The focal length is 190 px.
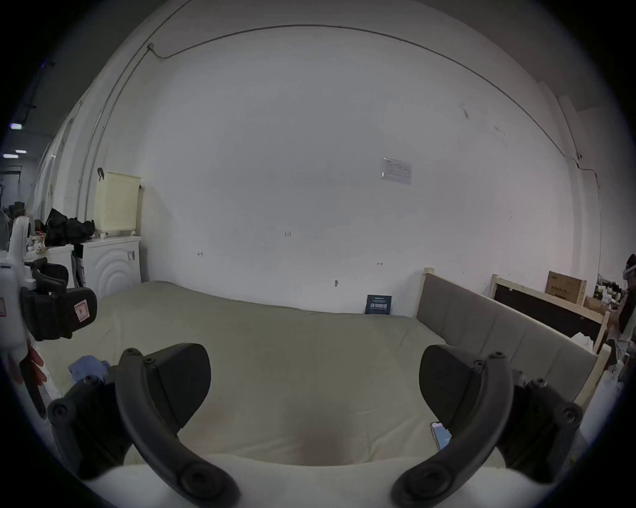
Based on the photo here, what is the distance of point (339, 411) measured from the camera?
41.7cm

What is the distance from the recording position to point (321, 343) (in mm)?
786

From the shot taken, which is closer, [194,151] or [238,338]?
[238,338]

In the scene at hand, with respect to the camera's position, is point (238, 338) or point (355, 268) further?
point (355, 268)

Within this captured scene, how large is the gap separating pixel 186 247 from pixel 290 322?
0.957 metres

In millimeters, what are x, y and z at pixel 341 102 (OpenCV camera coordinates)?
(169, -1084, 1047)

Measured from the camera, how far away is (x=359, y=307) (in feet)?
3.973

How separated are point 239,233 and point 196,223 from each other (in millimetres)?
375

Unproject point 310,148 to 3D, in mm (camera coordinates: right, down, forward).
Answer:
(-46, -686, 1100)

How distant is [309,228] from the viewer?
45.64 inches

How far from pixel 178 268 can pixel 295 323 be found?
104.4cm

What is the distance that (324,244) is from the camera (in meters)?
1.169

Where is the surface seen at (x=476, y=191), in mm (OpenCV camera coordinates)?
(1263, -498, 1090)

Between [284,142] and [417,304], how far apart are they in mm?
1428

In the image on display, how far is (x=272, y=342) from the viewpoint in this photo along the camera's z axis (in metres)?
0.750

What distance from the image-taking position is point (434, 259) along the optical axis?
3.807 ft

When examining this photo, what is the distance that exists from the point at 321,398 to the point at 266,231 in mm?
978

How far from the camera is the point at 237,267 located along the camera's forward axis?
119.6 cm

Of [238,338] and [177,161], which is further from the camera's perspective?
[177,161]

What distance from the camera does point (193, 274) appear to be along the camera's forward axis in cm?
121.0

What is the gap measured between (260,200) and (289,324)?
30.59 inches
